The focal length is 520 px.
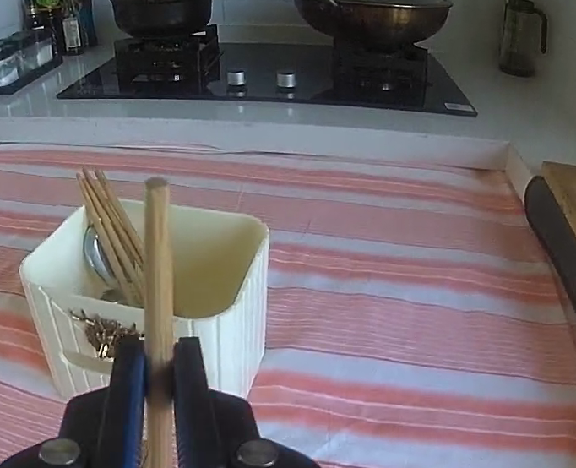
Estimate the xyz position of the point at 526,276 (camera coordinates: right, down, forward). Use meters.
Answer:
(0.278, 0.050, 0.552)

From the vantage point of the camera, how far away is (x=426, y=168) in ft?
2.496

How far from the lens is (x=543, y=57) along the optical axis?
3.391ft

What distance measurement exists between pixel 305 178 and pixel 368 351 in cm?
33.4

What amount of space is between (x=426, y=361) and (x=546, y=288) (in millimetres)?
200

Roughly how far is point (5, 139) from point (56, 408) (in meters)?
0.616

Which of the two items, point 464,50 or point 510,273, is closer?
point 510,273

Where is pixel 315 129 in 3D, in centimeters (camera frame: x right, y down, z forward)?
(4.3, -15.2, 75.9)

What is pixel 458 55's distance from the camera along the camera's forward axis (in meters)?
1.199

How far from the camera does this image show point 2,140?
31.69 inches

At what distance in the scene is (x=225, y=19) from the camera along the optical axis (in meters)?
1.227

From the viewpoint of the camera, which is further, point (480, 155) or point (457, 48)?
point (457, 48)

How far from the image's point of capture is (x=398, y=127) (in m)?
0.764

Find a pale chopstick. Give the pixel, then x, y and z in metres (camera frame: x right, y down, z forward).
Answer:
(155,303), at (-0.033, 0.018, 0.129)

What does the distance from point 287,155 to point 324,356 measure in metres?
0.405

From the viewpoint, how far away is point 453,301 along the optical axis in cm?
51.1

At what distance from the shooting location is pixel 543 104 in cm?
92.0

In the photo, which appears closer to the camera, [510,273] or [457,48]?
[510,273]
